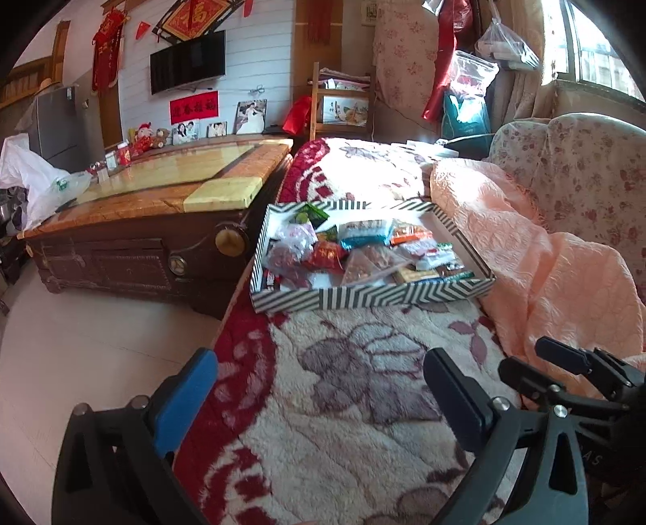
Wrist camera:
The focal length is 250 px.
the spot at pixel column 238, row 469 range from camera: 15.0 centimetres.
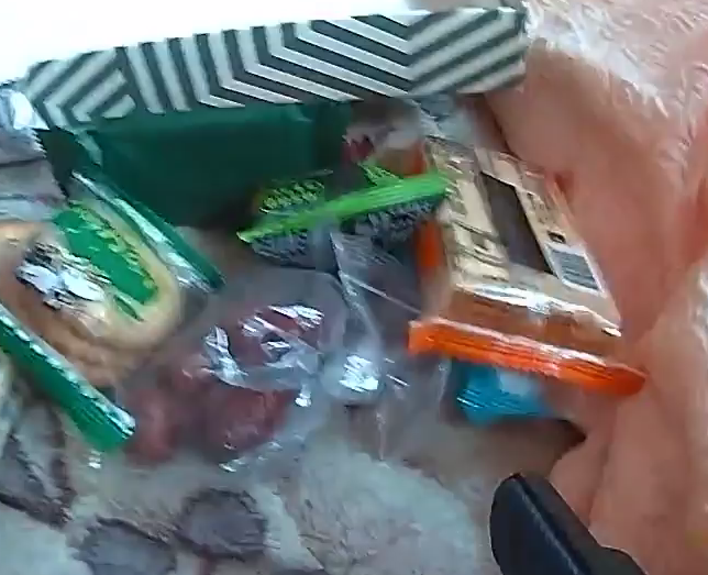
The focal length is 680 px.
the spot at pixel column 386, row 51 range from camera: 26.2 centimetres.
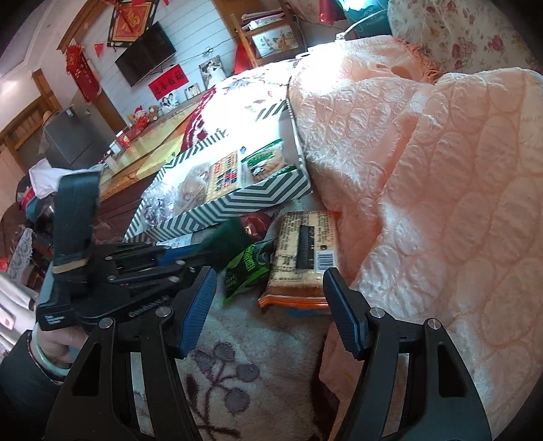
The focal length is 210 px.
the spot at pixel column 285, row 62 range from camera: 43.2 centimetres.
